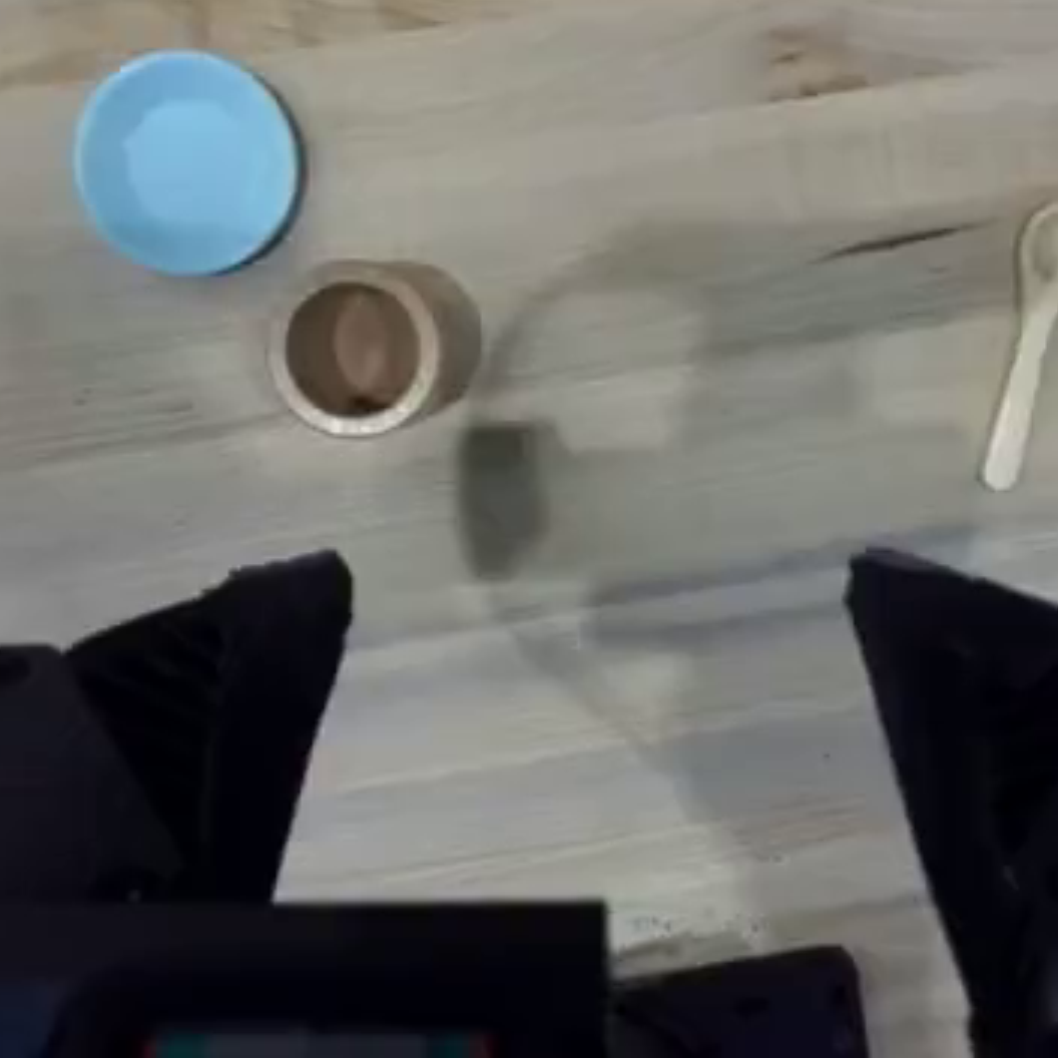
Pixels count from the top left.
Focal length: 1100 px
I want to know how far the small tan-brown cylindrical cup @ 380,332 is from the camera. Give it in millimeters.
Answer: From where the picture was taken, the small tan-brown cylindrical cup @ 380,332 is about 380 mm away.
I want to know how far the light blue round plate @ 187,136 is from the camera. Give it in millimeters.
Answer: From where the picture was taken, the light blue round plate @ 187,136 is about 401 mm away.
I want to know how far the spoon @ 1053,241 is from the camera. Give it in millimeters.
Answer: From where the picture was taken, the spoon @ 1053,241 is about 418 mm away.
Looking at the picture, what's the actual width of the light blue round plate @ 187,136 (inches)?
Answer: The light blue round plate @ 187,136 is roughly 3.2 in across.
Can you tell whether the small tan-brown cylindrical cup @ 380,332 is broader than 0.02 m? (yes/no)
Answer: Yes
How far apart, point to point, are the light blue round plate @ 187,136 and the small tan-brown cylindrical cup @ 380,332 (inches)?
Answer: Measured point to point, the light blue round plate @ 187,136 and the small tan-brown cylindrical cup @ 380,332 are 4.2 in apart.
